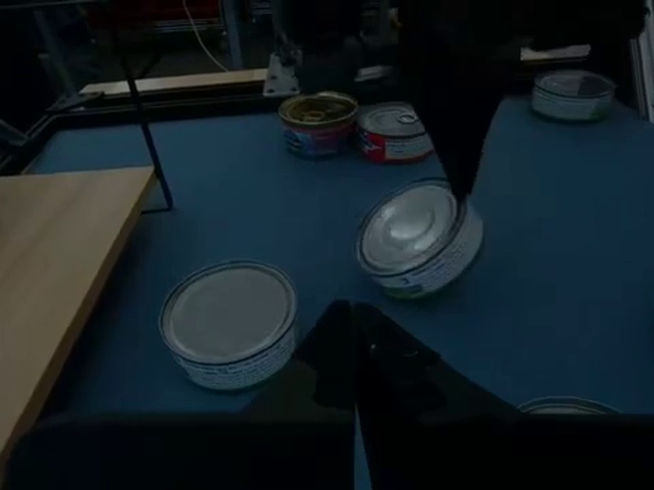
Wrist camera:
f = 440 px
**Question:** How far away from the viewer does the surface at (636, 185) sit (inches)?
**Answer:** around 15.9 in

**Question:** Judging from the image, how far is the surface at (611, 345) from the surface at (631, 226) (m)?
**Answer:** around 0.136 m

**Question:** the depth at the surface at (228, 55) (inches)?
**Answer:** around 119.3 in

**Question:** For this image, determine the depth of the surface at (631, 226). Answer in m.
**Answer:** around 0.360 m

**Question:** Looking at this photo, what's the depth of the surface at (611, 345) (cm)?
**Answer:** around 27.4 cm

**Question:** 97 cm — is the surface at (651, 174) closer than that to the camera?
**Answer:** yes

